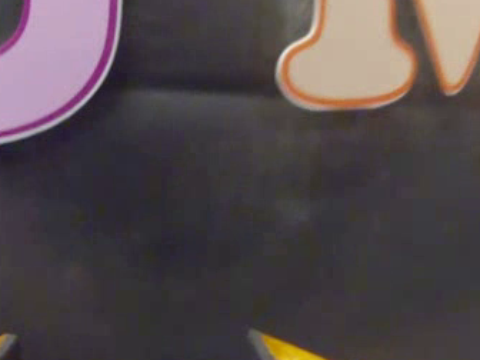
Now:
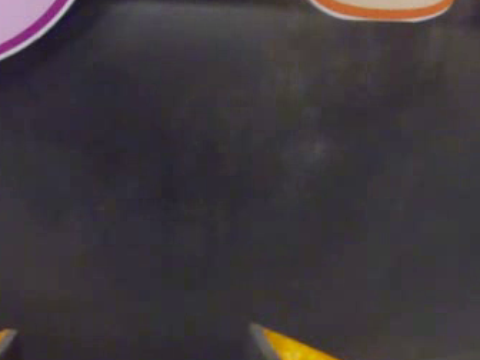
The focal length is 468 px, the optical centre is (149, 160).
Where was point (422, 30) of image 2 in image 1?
[384, 112]
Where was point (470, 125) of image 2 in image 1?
[429, 187]
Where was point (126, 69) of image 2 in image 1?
[138, 144]
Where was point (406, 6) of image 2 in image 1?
[368, 95]
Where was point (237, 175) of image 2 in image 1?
[228, 232]
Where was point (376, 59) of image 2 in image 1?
[345, 136]
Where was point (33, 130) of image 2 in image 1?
[58, 192]
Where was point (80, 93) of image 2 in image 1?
[99, 163]
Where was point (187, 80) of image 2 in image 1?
[188, 155]
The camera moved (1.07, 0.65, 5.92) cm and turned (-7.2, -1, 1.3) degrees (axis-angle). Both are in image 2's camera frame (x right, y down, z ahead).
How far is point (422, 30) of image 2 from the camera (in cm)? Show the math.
Same point in image 1: (384, 112)
Lens distortion: too large to triangulate
Depth ≈ 24.1 cm
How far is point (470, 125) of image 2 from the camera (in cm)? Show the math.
Same point in image 1: (429, 187)
Lens distortion: too large to triangulate
Depth ≈ 27.0 cm
